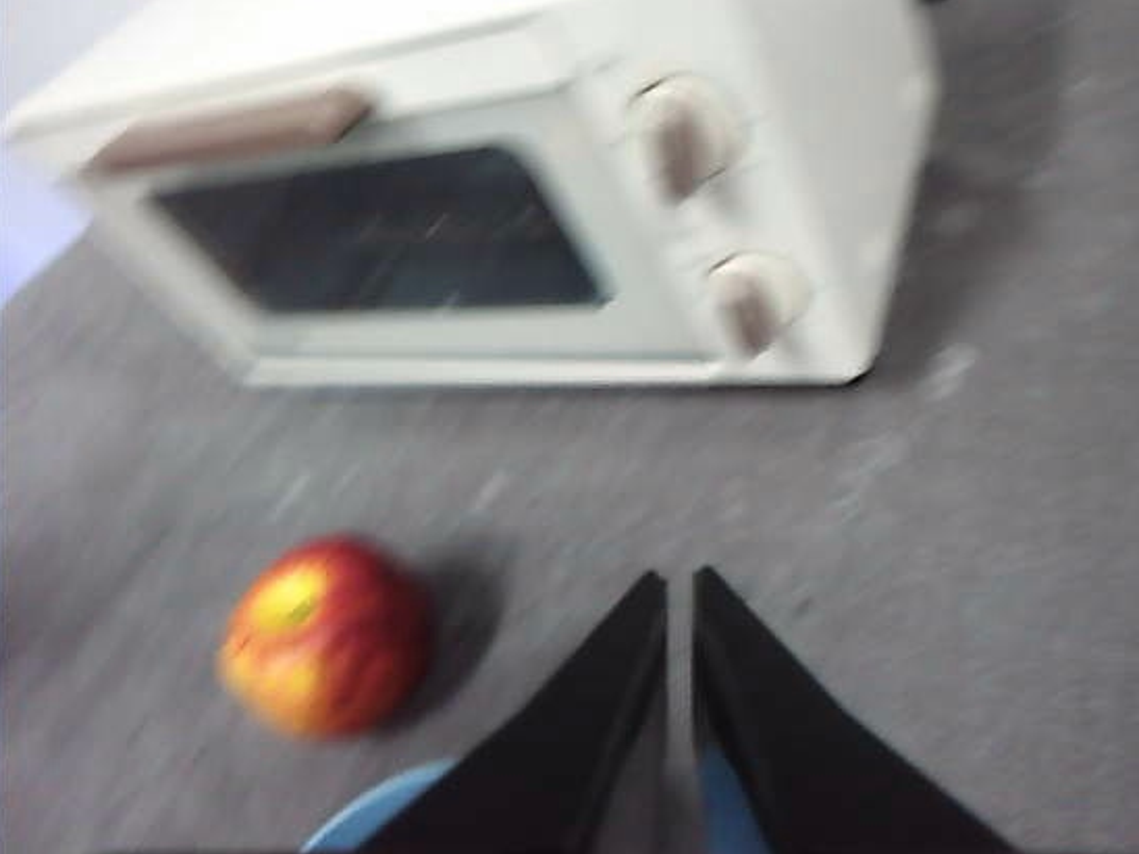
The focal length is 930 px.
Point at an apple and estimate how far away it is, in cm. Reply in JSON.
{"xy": [325, 636], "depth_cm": 33.8}
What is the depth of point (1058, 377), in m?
0.377
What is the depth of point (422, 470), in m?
0.472
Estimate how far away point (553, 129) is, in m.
0.328
